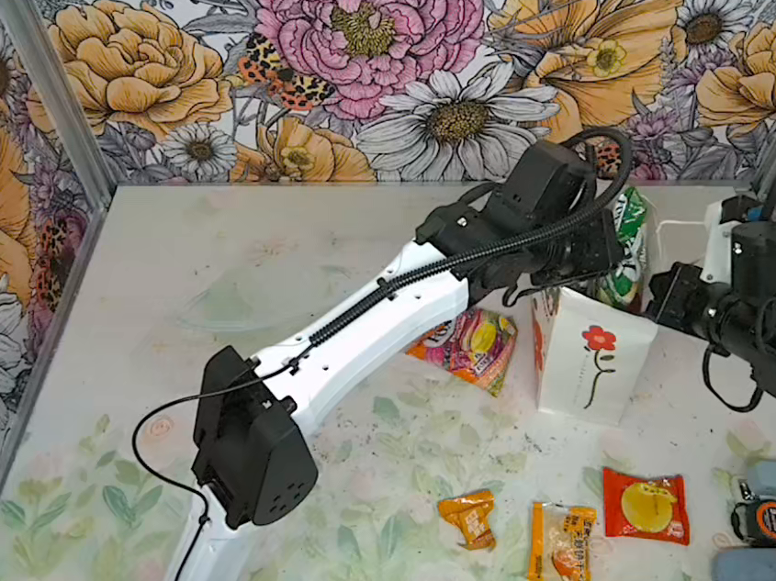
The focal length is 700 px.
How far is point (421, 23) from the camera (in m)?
1.027
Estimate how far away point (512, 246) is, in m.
0.559
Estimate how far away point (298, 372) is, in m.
0.519
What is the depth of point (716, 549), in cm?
85.3
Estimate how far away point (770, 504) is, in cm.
84.6
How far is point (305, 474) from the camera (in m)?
0.544
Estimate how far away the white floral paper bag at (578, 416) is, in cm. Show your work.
Opposite edges: (539, 410), (618, 422)
Real size: about 10.4 cm
Size in the image = sqrt((618 - 539)^2 + (422 - 410)^2) = 80 px
Depth = focal length * real size / size in the image = 700 * 10.4 / 80 = 91.0 cm
